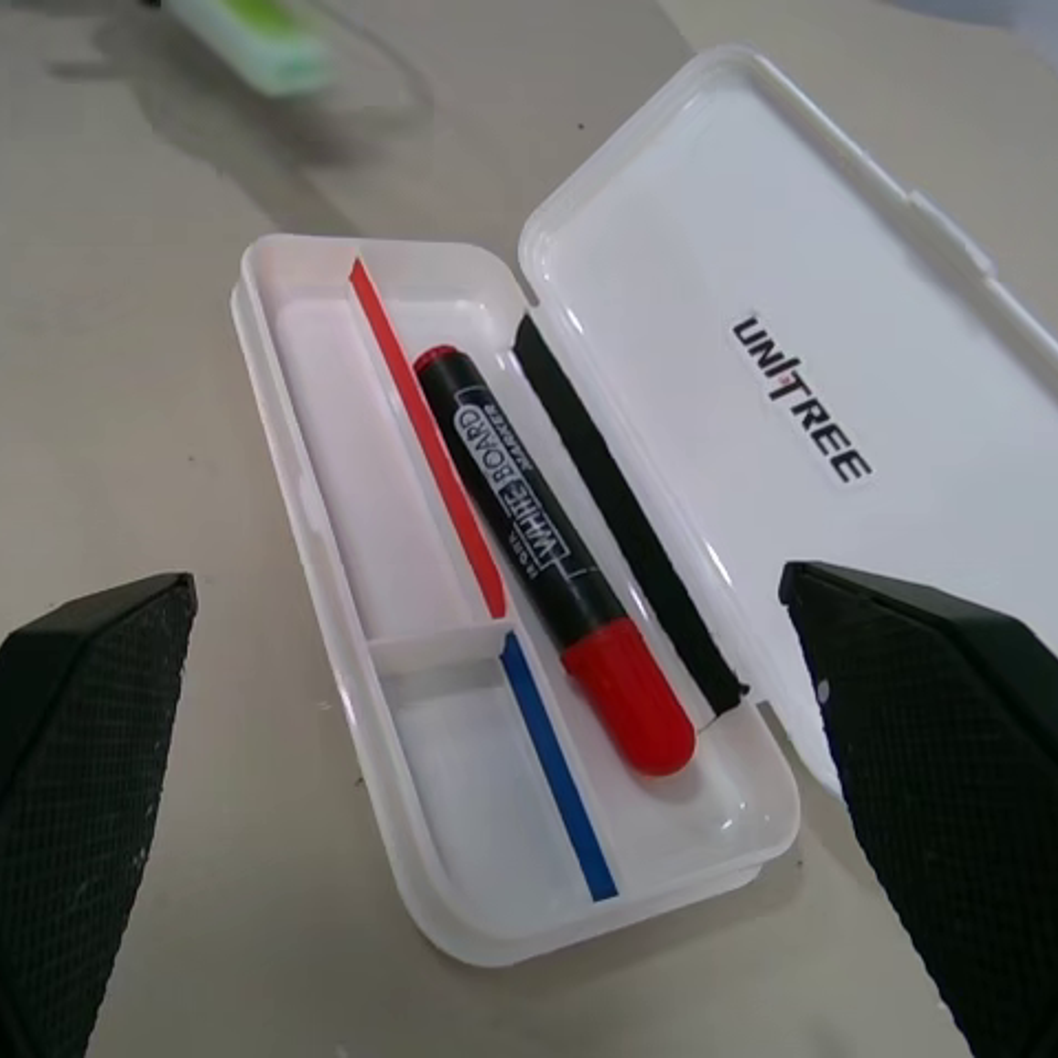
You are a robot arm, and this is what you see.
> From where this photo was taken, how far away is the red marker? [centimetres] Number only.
19.7
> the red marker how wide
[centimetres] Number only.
1.7
